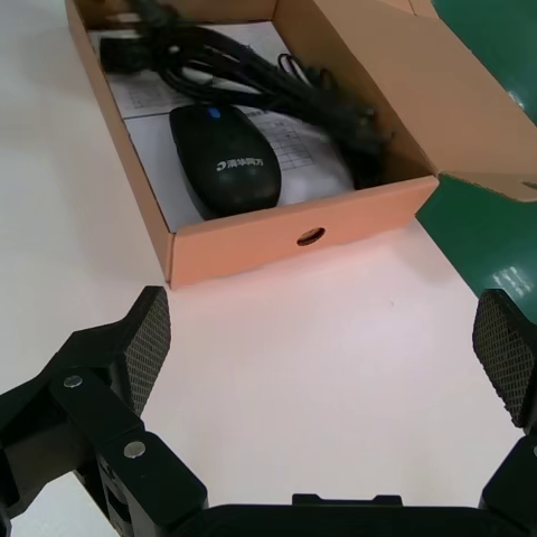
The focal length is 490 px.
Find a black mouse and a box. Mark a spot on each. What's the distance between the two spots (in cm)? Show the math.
Black mouse: at (225, 151), depth ≈ 29.8 cm
Box: at (396, 58), depth ≈ 40.1 cm
Gap in the image plane ≈ 16.3 cm
Depth gap = 40.1 − 29.8 = 10.3 cm
Distance = √(gap in the image plane² + depth gap²) = √(16.3² + 10.3²) = 19.3 cm
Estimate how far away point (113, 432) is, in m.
0.084
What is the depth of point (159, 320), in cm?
13.7
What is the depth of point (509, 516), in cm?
6.8
